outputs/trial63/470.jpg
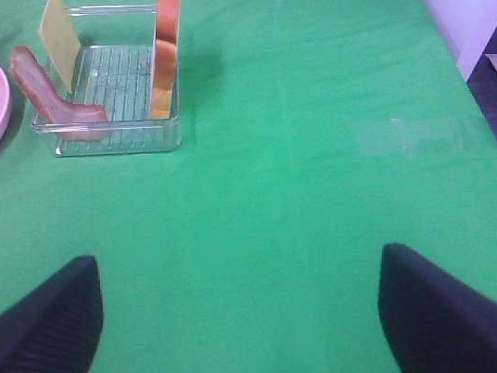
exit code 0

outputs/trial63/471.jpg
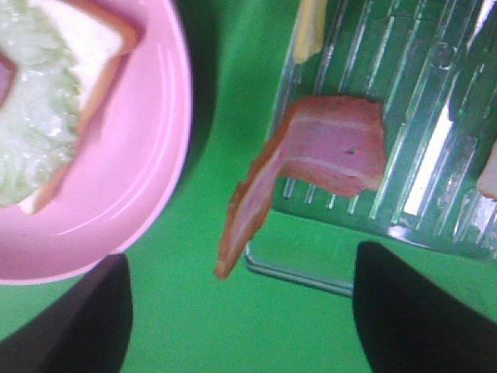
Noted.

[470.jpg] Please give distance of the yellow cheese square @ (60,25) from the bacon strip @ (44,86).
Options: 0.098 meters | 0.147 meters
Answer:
0.098 meters
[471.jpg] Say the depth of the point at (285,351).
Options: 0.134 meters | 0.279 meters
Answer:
0.279 meters
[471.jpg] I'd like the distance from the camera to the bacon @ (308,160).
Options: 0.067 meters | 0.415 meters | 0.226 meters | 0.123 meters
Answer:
0.226 meters
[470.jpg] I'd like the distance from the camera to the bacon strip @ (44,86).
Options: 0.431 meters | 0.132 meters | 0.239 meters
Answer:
0.431 meters
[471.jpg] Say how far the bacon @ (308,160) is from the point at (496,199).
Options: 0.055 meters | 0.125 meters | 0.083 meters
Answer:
0.083 meters
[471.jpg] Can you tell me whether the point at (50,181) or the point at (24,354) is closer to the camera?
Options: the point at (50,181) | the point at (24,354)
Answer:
the point at (24,354)
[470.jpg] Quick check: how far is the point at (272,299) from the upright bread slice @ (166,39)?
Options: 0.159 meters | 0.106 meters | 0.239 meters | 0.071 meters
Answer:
0.239 meters
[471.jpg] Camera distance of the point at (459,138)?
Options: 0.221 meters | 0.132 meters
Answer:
0.221 meters
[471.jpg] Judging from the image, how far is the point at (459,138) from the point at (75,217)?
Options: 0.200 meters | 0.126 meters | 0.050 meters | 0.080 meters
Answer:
0.200 meters
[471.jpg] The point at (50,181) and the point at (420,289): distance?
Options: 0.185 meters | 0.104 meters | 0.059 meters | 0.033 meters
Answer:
0.185 meters
